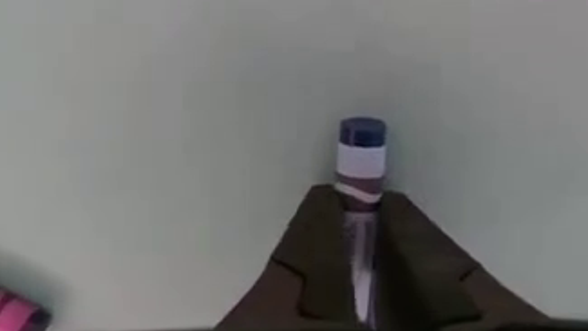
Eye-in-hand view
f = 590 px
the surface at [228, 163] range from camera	105 millimetres.
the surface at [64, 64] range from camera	104 millimetres.
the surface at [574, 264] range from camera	101 millimetres.
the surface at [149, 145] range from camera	106 millimetres.
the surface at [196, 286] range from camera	113 millimetres.
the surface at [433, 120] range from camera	98 millimetres.
